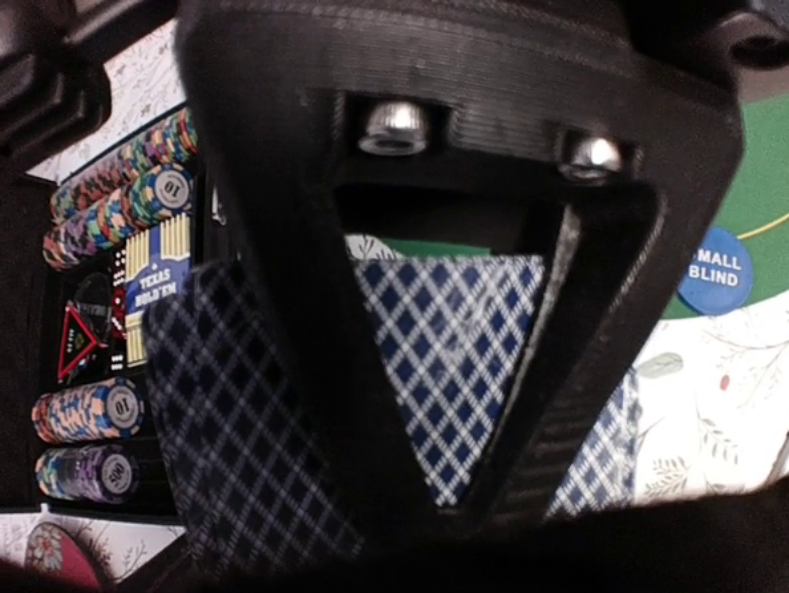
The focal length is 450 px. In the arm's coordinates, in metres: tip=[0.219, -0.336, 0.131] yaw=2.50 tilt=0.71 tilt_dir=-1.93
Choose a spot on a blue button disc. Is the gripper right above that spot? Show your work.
Blue button disc: at (719, 282)
Where the gripper would land: (481, 478)
Error right in the image ≈ 0.126 m
Error up in the image ≈ 0.088 m
Image right, in the arm's axes = (cos(yaw), sin(yaw)) = (cos(2.50), sin(2.50)) = (-0.801, 0.598)
Image up, in the arm's axes = (-sin(yaw), cos(yaw)) = (-0.598, -0.801)
Move = error right × image right + error up × image up = 0.126 × (-0.801, 0.598) + 0.088 × (-0.598, -0.801) = (-0.154, 0.005) m
Goal = tip + move = (0.219, -0.336) + (-0.154, 0.005) = (0.065, -0.331) m
Distance to move = √((-0.154)² + 0.005²) = 0.154 m
Lined up (within 0.02 m)? 0.154 ≥ 0.02, so no
